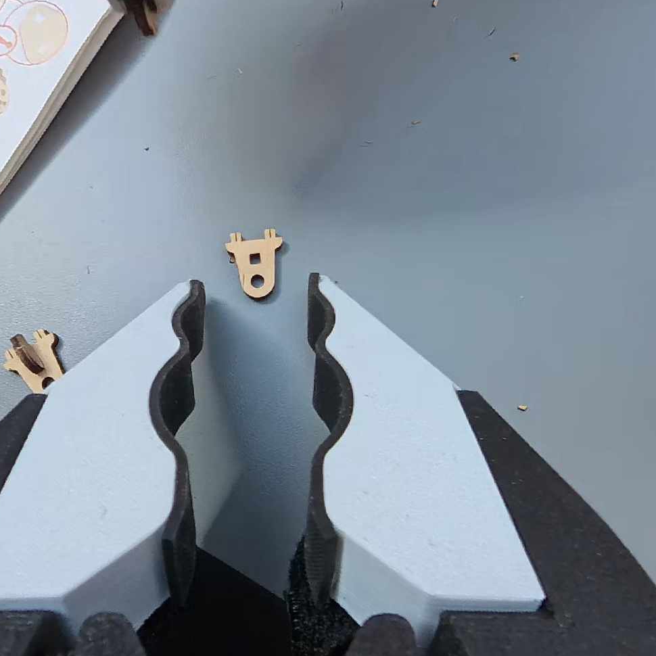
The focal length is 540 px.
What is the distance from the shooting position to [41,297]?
0.154 meters

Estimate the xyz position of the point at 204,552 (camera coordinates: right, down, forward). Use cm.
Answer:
(-3.4, 6.0, 14.0)

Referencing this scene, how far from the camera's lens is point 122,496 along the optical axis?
72 mm

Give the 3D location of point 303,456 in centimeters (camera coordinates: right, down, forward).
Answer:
(-0.8, 3.5, 14.8)

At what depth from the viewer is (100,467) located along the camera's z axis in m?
0.076

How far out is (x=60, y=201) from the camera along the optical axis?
16.1 centimetres

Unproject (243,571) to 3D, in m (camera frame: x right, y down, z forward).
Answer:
(-0.023, 0.064, 0.140)

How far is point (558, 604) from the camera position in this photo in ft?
0.218

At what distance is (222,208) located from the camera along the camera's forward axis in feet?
0.535

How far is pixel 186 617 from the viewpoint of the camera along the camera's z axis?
136 millimetres

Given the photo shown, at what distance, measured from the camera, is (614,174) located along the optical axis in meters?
0.172

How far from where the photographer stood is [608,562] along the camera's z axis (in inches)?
2.83
